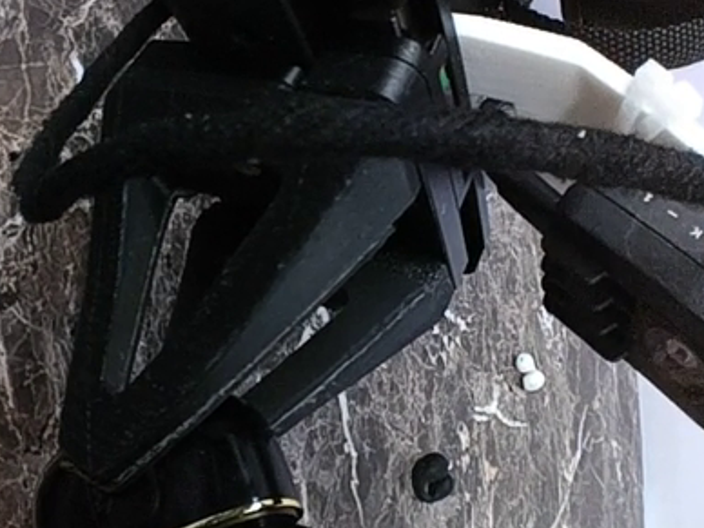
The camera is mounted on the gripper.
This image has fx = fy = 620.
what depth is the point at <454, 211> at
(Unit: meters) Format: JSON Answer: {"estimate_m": 0.134}
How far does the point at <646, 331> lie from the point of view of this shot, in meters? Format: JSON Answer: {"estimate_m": 0.103}
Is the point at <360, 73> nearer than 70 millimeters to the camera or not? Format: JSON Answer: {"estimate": false}
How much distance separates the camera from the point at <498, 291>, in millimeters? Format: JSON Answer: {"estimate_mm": 418}
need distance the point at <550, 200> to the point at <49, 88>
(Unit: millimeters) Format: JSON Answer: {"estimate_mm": 181}
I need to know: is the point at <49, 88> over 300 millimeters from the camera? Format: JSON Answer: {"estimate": false}
